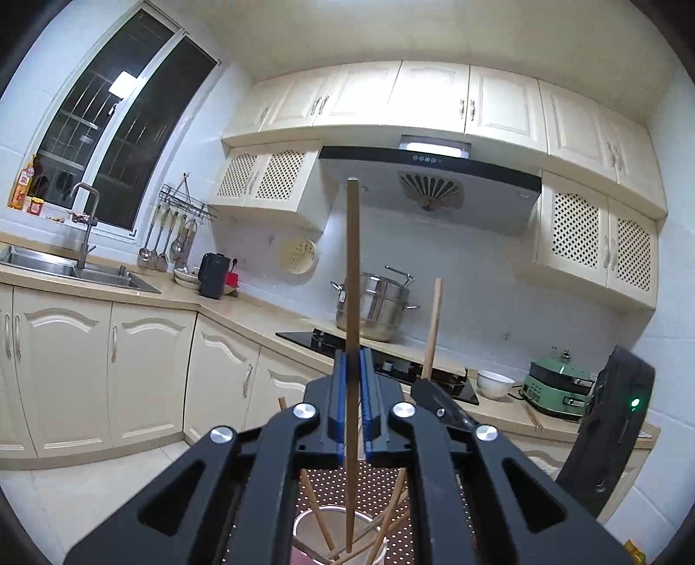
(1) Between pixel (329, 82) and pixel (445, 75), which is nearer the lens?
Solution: pixel (445, 75)
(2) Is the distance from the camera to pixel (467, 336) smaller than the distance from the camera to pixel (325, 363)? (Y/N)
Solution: N
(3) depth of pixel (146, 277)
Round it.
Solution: ~1.08 metres
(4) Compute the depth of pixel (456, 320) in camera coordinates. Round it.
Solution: ~1.19 metres
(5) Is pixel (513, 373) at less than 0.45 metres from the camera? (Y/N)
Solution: N
